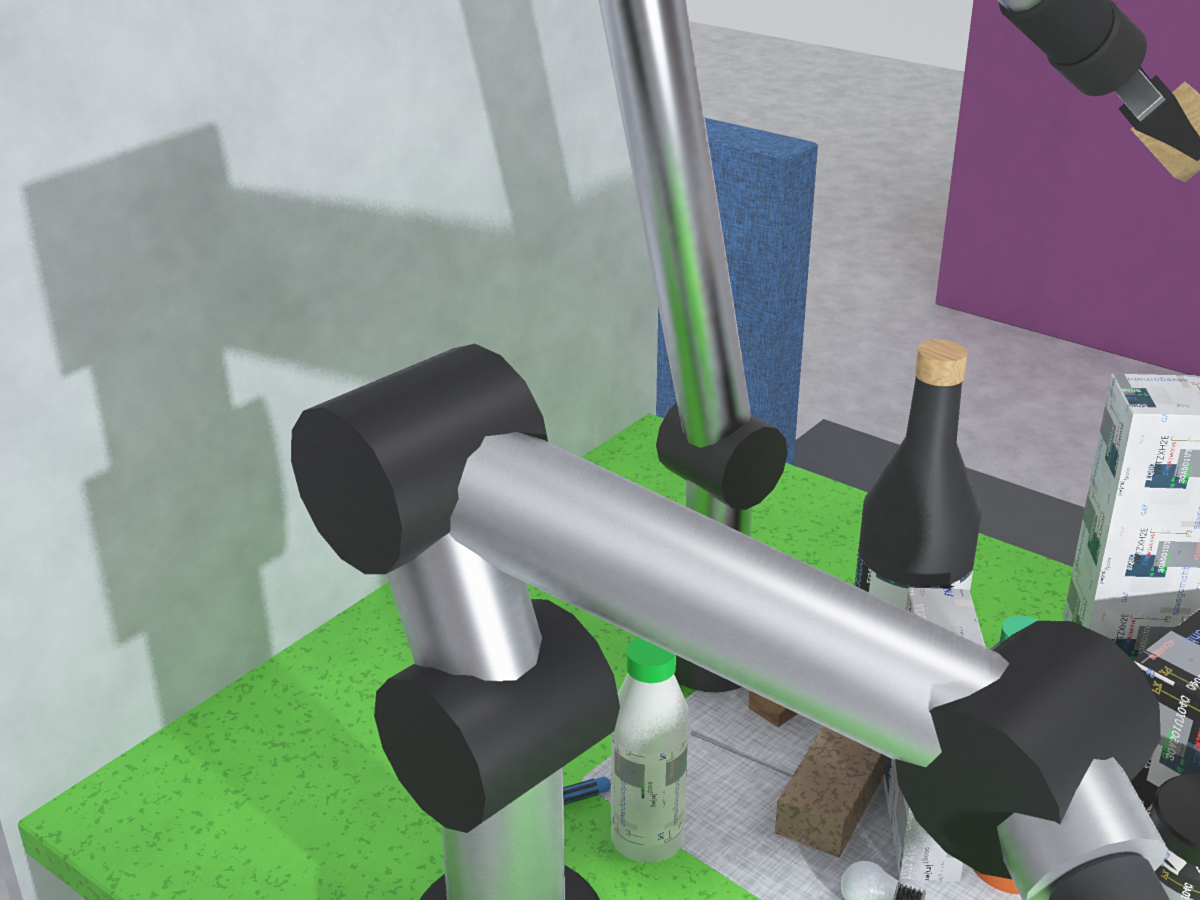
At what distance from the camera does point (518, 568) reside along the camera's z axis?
0.701 m

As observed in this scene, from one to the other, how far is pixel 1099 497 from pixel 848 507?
36.6cm

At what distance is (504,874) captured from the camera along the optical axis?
2.557 ft

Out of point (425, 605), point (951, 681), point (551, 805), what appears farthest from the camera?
point (551, 805)

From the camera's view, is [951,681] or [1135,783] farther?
[1135,783]

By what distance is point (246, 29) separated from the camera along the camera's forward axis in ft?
2.993

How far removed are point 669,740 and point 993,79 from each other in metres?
2.773

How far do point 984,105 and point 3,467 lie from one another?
9.491 ft

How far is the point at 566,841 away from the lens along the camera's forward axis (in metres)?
0.947

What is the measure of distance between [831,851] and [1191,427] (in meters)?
0.348

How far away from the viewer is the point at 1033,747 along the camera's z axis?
0.639 m

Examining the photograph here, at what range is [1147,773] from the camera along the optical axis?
0.892 meters

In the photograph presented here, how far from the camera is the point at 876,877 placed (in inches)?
34.74

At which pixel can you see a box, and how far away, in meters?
(829, 792), 0.942 meters

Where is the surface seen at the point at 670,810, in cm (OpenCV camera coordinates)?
(4.4, 22.7, 91.3)

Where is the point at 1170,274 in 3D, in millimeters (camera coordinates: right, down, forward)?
(1275, -392, 3242)

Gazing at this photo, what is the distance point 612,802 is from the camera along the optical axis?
929mm

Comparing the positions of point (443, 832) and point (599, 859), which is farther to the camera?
point (599, 859)
